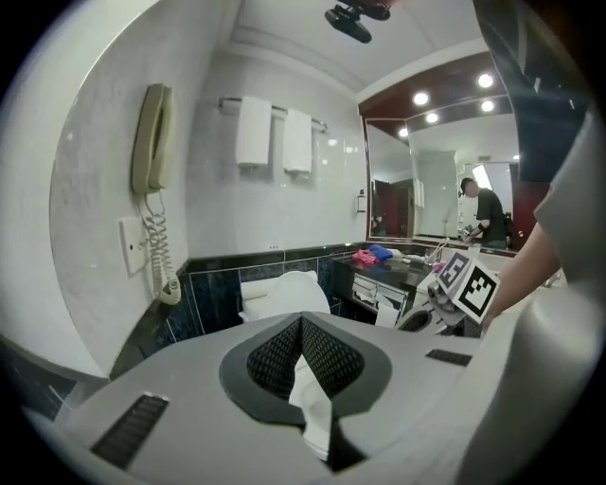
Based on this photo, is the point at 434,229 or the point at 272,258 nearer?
the point at 272,258

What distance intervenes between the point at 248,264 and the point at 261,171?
45.6 centimetres

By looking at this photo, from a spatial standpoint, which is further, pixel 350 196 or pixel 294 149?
pixel 350 196

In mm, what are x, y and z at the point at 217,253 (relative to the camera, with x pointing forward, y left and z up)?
(592, 374, -59)

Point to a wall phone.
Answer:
(151, 137)

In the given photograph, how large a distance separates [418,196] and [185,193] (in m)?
1.51

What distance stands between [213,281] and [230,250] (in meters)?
0.17

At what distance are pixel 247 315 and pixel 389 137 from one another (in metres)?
1.59

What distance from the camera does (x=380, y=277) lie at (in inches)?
25.21

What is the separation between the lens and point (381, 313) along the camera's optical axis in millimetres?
611

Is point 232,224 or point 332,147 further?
point 332,147

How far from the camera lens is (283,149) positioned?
63.2 centimetres

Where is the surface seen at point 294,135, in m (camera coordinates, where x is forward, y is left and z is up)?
(0.613, 0.026, 0.514)

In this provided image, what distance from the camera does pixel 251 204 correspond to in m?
0.64

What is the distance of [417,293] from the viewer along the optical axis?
48.3 cm

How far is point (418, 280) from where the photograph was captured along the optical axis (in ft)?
1.77

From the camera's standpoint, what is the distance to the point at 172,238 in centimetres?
37.0

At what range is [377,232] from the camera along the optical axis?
42.04 inches
